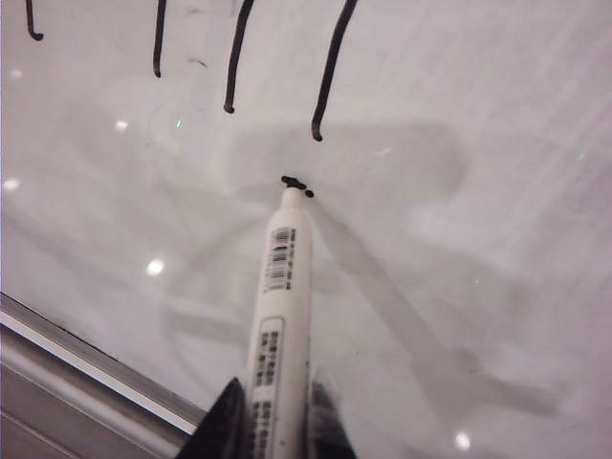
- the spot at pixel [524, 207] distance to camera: 0.138m
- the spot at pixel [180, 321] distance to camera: 0.233m
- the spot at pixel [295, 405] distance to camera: 0.092m
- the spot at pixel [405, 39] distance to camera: 0.124m
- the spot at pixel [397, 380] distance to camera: 0.199m
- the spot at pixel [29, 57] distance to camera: 0.172m
